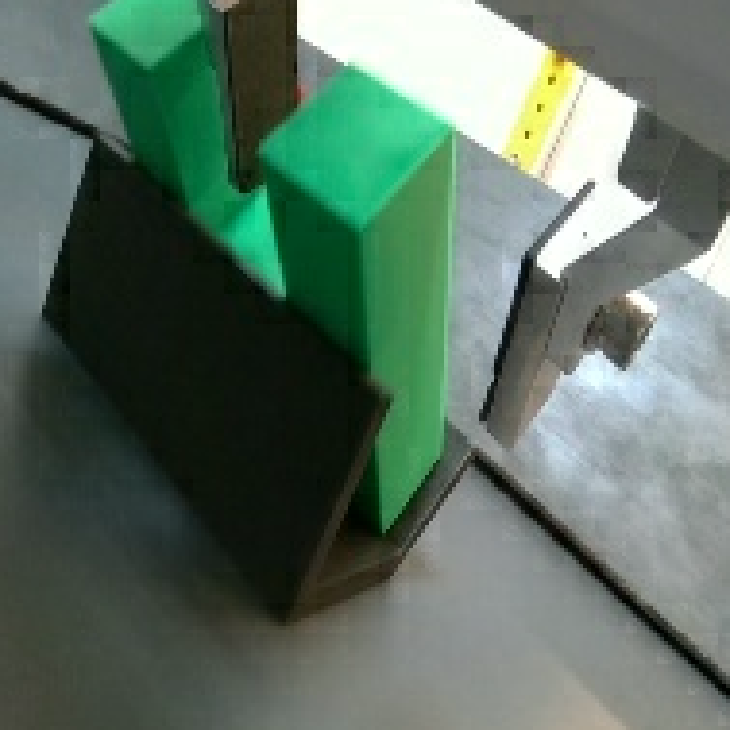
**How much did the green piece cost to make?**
Can't tell from the photo.

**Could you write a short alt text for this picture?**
A bright green U-shaped piece sits in a dark angled holder on a grey surface, with metal gripper jaws nearby.

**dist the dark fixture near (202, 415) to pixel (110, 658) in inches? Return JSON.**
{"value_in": 2.4}

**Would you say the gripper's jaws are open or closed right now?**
The gripper looks open, with a clear gap between its two jaws.

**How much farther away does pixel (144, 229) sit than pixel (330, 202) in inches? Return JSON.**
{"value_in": 2.1}

